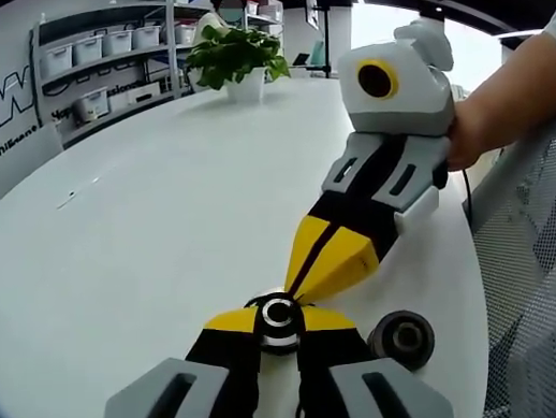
Operator: Which has more distance from the camera: pixel (297, 48) or the small metal wheel located at (278, 315)?
Robot: pixel (297, 48)
Operator: Report the depth value at pixel (253, 91). Give it in inches. Digits only.
Robot: 28.3
Operator: How far is pixel (334, 264) from the small metal wheel located at (278, 315) (inches)? Digits only.
Robot: 1.8
Operator: How far is pixel (179, 100) from me, looking through this camera (inches)? Digits only.
Robot: 41.0
